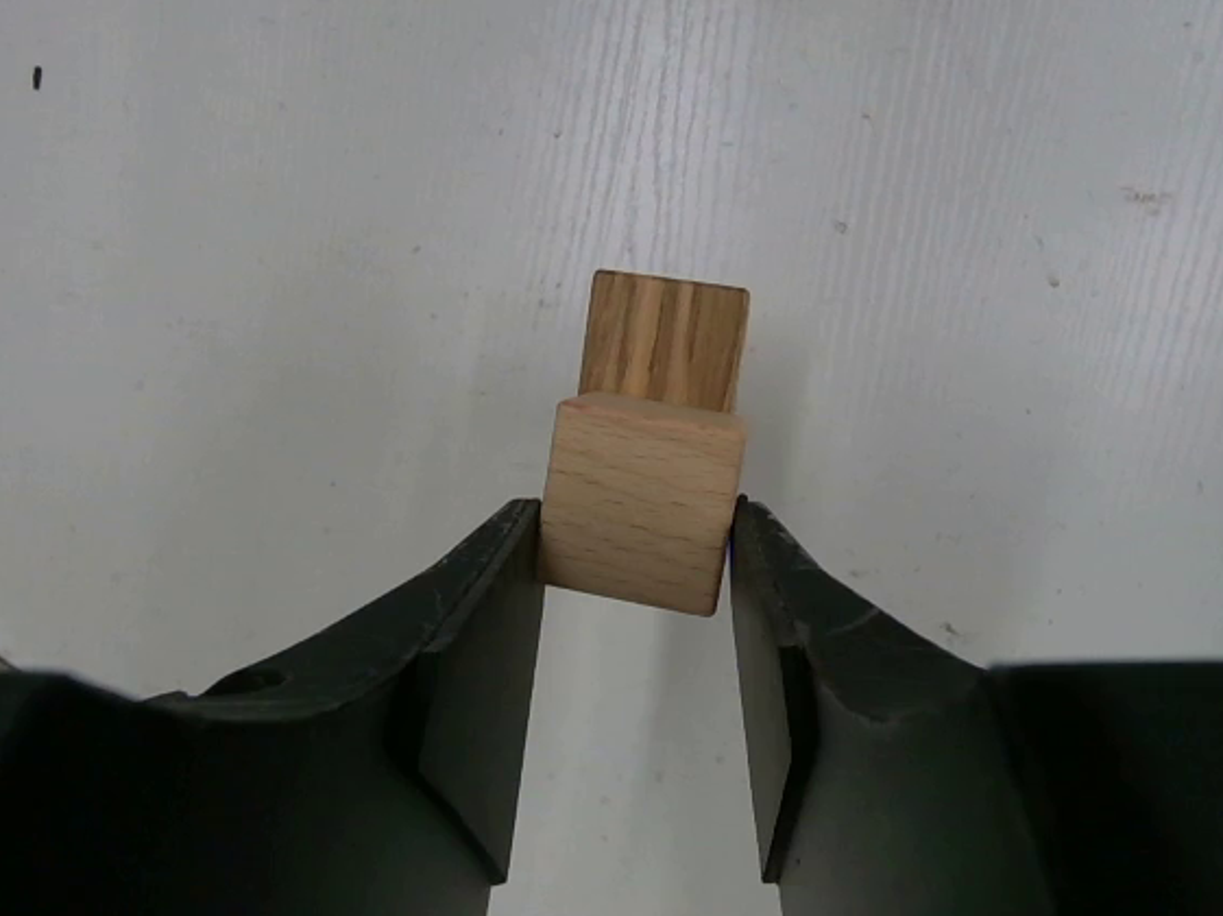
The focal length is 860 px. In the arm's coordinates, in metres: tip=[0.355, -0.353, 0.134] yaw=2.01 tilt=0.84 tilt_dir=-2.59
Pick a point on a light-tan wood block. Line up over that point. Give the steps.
Light-tan wood block: at (644, 469)
Where the gripper would land: (633, 519)
Error right in the picture ~ 0.004 m
Error up in the picture ~ 0.010 m
Picture right, in the arm's axes = (cos(yaw), sin(yaw)) = (cos(2.01), sin(2.01)) = (-0.425, 0.905)
Picture up, in the arm's axes = (-sin(yaw), cos(yaw)) = (-0.905, -0.425)
Move = error right * picture right + error up * picture up = 0.004 * (-0.425, 0.905) + 0.010 * (-0.905, -0.425) = (-0.011, -0.001) m
Target = tip + move = (0.355, -0.353) + (-0.011, -0.001) = (0.344, -0.354) m
Distance to move = sqrt((-0.011)**2 + (-0.001)**2) = 0.011 m
Lined up to begin with (within 0.02 m)? 0.011 < 0.02, so yes
